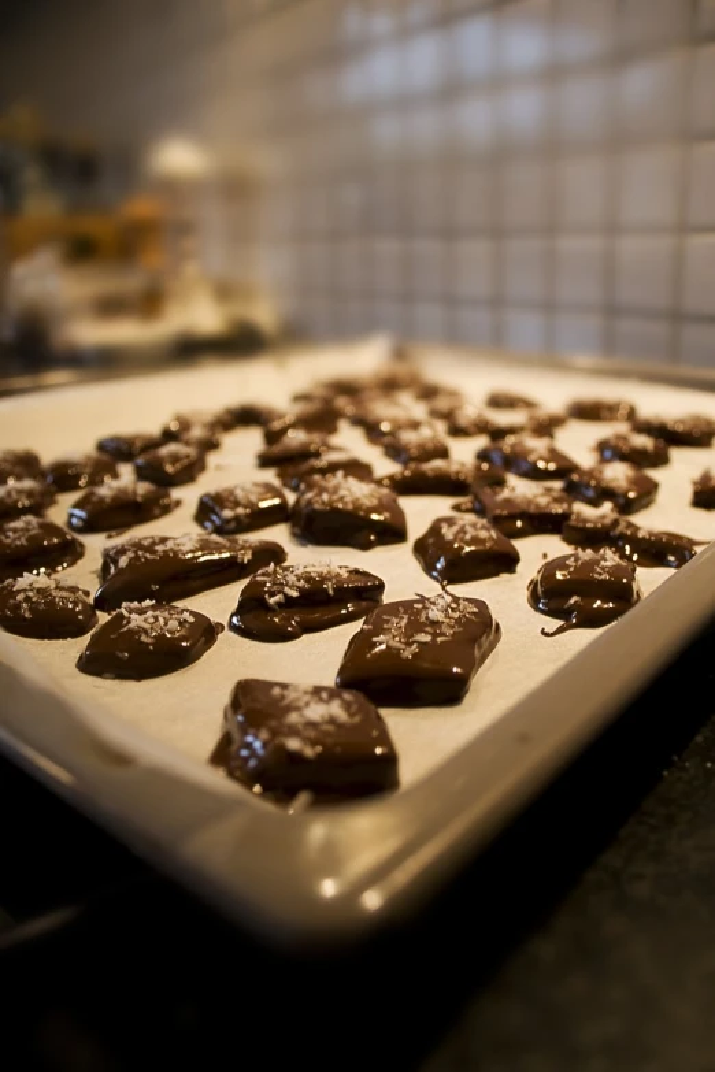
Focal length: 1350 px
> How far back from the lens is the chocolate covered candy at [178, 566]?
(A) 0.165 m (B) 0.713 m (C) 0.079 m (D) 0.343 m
D
